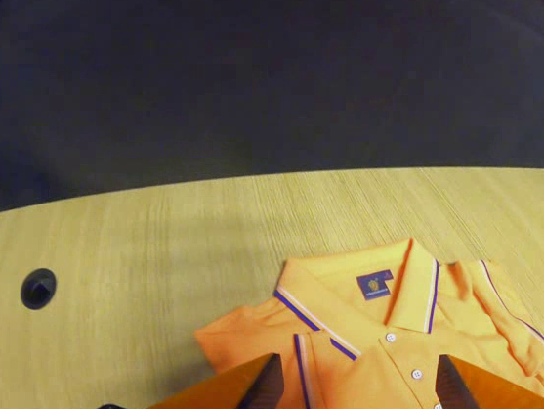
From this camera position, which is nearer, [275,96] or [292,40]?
[292,40]

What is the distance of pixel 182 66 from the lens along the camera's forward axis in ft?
0.925

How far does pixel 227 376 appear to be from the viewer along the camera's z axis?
12.0 cm

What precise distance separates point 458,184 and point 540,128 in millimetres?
198

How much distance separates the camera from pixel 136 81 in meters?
0.285

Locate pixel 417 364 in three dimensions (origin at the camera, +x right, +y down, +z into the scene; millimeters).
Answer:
(124, 165, 225)

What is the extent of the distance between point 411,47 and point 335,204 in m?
0.239

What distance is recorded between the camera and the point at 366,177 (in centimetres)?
44.0

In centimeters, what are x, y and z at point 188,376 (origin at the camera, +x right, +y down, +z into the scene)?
(-8.3, 16.0, 22.7)

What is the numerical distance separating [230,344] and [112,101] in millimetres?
302

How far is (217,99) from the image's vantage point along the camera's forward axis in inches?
12.73

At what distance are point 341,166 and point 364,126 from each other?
82 millimetres

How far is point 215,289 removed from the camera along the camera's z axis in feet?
0.971

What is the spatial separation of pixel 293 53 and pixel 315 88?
57 millimetres

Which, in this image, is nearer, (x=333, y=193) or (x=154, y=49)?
(x=154, y=49)

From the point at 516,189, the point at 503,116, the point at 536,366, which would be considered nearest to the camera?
the point at 536,366

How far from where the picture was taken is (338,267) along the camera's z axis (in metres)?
0.310

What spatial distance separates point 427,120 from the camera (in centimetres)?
37.9

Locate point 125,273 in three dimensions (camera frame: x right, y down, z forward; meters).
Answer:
(-0.163, 0.076, 0.305)

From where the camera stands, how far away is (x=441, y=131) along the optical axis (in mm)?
399

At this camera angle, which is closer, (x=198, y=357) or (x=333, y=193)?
(x=198, y=357)

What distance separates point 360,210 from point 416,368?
22.9 cm

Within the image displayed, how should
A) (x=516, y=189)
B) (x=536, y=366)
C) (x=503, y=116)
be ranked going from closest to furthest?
(x=536, y=366) → (x=503, y=116) → (x=516, y=189)
